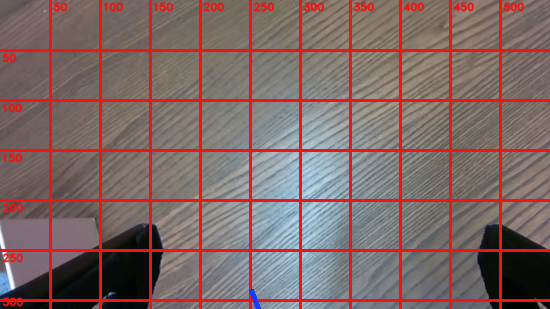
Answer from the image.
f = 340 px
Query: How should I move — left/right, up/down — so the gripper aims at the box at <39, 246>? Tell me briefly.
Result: Roughly 0.240 meters left and 0.148 meters down.
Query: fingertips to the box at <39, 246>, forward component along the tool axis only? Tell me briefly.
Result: 0.143 meters in the pointing direction.
